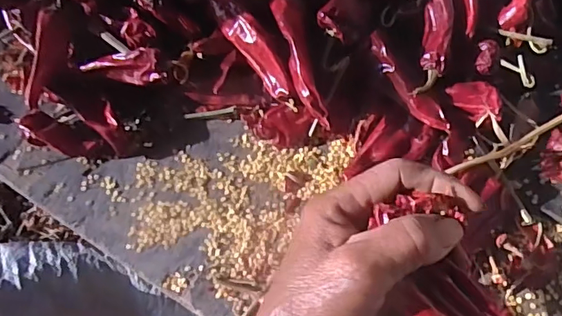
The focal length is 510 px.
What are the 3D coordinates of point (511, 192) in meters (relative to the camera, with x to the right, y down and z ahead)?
(0.165, 0.025, 0.347)

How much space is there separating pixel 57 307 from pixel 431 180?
43.1cm

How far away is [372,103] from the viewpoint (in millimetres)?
378

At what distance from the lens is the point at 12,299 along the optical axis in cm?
52.2

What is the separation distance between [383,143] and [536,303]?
0.497 ft

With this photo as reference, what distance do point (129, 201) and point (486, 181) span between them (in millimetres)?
260

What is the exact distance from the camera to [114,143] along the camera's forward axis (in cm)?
40.5

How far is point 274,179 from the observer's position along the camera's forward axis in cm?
39.1

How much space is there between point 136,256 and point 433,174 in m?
0.23

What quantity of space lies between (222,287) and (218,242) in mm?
33

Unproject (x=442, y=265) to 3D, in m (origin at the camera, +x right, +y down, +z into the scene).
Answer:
(0.075, 0.050, 0.230)

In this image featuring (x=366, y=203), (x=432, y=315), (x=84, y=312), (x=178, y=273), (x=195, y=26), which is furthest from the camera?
(x=84, y=312)

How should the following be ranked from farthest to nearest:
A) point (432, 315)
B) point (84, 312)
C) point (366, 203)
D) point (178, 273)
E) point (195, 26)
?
point (84, 312) → point (195, 26) → point (178, 273) → point (366, 203) → point (432, 315)

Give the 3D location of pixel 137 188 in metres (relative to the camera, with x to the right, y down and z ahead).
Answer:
(-0.107, 0.022, 0.401)

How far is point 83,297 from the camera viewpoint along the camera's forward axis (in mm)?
541

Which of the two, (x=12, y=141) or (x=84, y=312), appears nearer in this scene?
(x=12, y=141)

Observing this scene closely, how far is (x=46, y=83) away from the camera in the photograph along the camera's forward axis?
415 millimetres

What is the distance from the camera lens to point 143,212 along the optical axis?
390 millimetres

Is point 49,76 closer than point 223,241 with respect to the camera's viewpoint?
No

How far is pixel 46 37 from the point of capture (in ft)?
1.37

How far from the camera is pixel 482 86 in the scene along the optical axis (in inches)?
13.95

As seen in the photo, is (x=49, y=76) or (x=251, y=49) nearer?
(x=251, y=49)

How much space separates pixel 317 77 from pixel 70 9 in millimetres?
211
